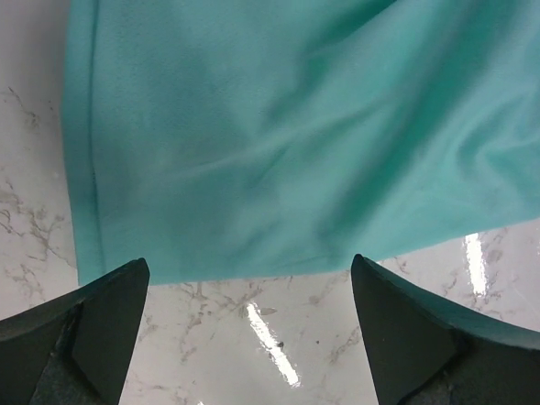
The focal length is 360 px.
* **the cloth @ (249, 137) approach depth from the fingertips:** 65 mm.
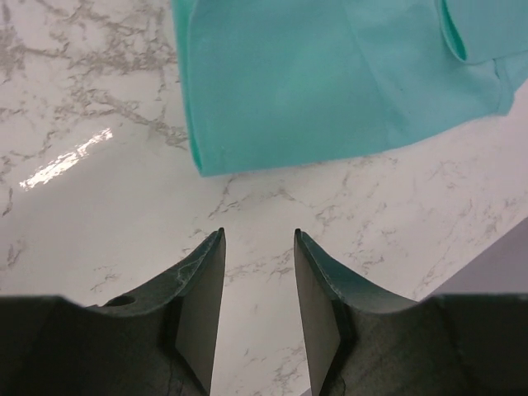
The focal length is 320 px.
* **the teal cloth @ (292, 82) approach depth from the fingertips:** 113 mm.
